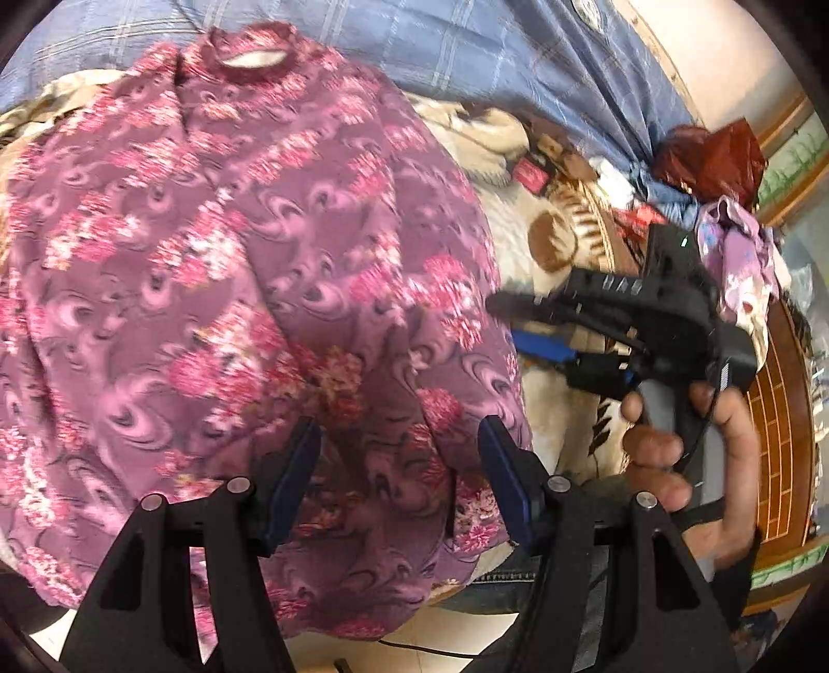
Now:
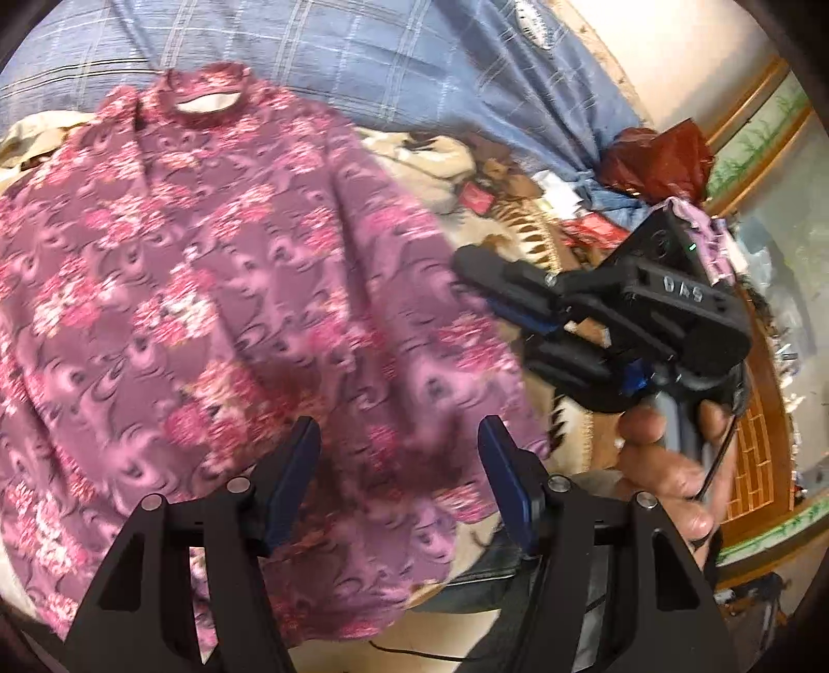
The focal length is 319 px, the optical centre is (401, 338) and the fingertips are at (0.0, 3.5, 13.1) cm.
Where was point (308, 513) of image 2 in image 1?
[323, 490]
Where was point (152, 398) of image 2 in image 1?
[160, 341]
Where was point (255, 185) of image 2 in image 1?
[299, 132]
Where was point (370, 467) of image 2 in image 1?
[404, 441]
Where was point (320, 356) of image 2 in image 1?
[360, 307]
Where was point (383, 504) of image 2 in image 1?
[415, 487]
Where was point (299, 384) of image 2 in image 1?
[330, 338]
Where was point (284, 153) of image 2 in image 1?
[333, 105]
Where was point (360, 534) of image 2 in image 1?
[382, 521]
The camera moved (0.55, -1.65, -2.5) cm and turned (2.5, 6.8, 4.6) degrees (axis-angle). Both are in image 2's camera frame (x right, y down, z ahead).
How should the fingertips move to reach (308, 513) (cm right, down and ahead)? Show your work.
In image 1: (323, 490)
Lens distortion: too large to triangulate
Depth by eye ≈ 14.9 cm
Right of the camera ≈ -5.0 cm
Down from the camera ≈ 9.5 cm
From the fingertips = (right, down, depth) − fingertips = (-5.0, 9.5, 14.9) − (0.0, 3.5, 13.1) = (-5.0, 6.0, 1.8) cm
Between the fingers? no
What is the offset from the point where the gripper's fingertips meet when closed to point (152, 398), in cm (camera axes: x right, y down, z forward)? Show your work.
In image 1: (160, 341)
Lens distortion: too large to triangulate
Depth by eye ≈ 13.0 cm
Right of the camera ≈ -13.3 cm
Down from the camera ≈ 3.3 cm
From the fingertips = (right, down, depth) − fingertips = (-13.3, 3.3, 13.0) − (0.0, 3.5, 13.1) = (-13.3, -0.2, -0.1) cm
Between the fingers? no
